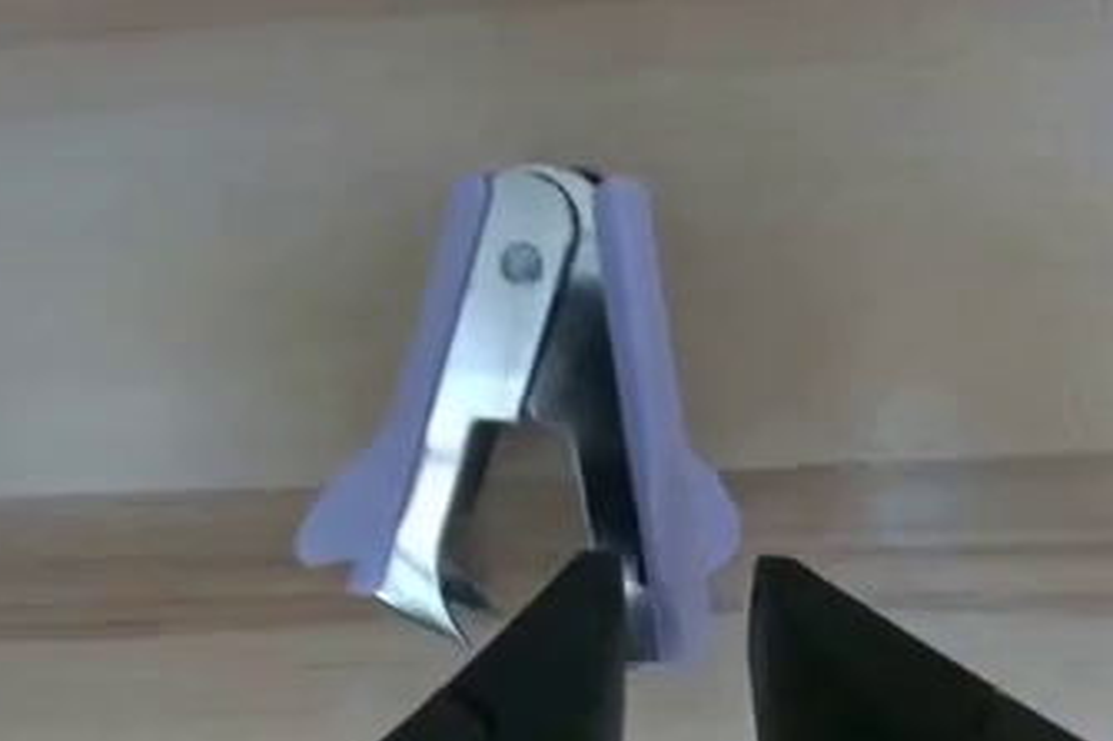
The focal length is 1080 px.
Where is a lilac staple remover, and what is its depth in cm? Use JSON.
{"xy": [543, 343], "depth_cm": 11.3}
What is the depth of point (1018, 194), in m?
0.120
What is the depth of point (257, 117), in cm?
11.9
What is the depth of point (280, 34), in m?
0.117
